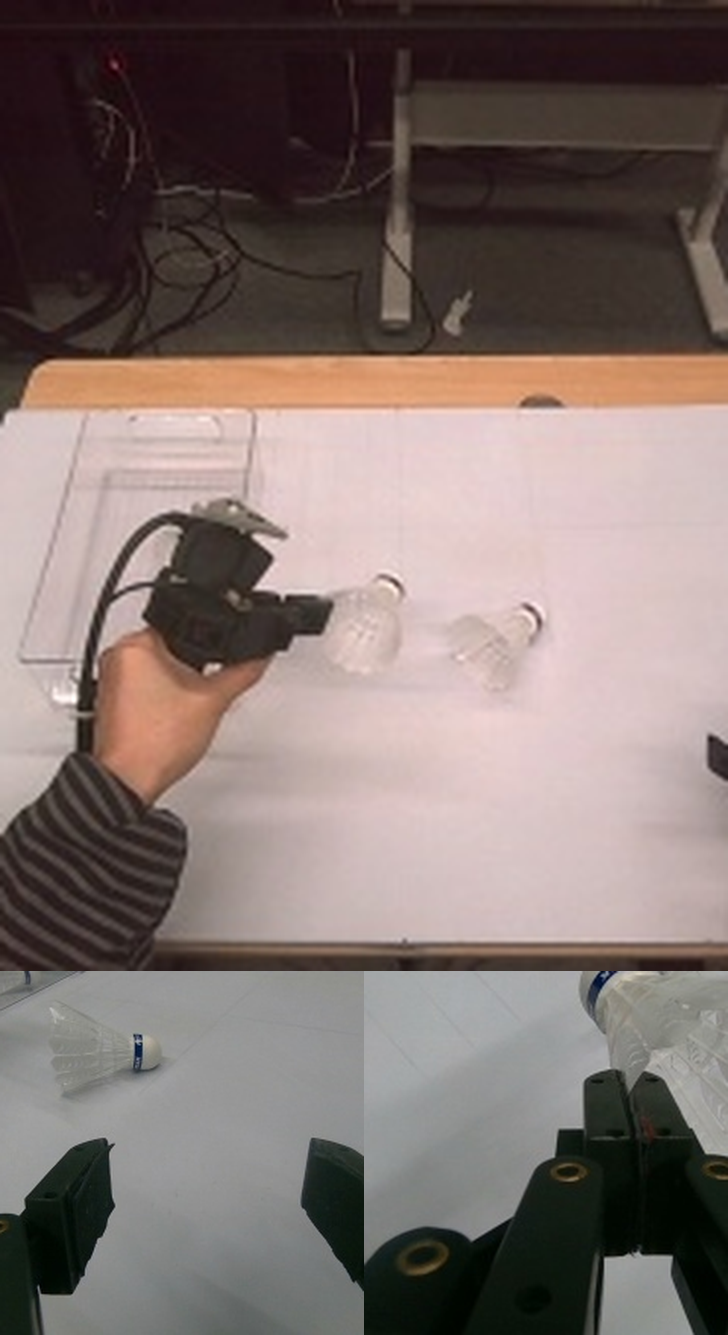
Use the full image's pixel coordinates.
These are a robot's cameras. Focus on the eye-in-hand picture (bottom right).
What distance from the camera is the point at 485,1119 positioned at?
0.709 feet

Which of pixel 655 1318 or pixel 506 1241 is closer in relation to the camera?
pixel 506 1241

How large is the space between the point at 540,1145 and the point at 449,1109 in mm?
47

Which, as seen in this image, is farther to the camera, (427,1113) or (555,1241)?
(427,1113)

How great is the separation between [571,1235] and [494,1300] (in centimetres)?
1.5

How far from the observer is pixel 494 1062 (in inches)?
8.95

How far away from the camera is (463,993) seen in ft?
0.779

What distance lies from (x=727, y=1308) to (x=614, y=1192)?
31mm

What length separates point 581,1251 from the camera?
0.061 metres

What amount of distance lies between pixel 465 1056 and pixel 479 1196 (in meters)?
0.074

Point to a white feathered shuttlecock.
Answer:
(713, 1044)

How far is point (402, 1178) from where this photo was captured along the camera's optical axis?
0.202 meters

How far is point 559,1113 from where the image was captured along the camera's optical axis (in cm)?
22.3

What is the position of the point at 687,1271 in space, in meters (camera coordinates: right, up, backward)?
(0.027, -0.023, -0.081)

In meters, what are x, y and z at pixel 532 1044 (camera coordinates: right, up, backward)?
(-0.007, 0.059, -0.234)

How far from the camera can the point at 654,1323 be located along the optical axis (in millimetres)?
196

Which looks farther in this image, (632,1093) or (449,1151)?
(449,1151)

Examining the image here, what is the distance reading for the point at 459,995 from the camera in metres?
0.237
